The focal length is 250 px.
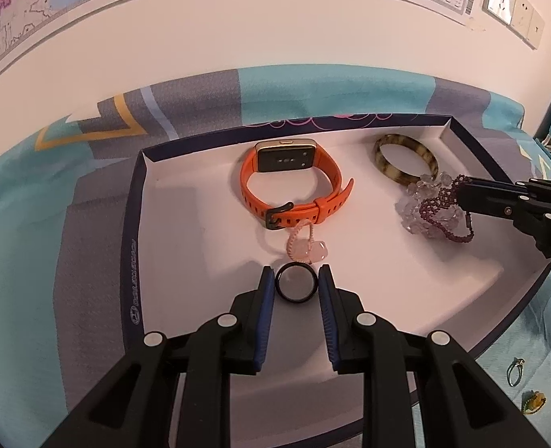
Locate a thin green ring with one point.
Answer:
(515, 372)

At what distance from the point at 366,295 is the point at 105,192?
20.3cm

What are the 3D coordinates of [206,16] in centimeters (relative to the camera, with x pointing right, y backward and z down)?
(-6.6, -15.3, -18.0)

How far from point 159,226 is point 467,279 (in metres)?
0.211

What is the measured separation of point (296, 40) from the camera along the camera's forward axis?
0.192m

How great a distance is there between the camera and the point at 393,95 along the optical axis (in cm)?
24.0

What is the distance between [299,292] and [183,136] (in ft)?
0.626

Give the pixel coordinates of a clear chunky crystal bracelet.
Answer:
(422, 209)

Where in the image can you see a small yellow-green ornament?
(533, 402)

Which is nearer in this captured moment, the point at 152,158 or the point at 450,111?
the point at 152,158

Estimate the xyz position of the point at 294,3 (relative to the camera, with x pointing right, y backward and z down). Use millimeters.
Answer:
(13, -159, -201)

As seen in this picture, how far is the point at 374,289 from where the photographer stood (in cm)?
13.0

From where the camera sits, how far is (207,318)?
120 mm

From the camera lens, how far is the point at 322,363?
0.354 feet

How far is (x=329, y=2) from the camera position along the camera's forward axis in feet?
0.528

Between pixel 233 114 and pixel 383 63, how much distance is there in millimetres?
186

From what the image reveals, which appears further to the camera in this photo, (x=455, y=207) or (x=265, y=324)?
(x=455, y=207)

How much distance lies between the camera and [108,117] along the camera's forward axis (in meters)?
0.180

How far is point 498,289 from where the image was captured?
0.123m

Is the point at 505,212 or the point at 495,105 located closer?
the point at 505,212
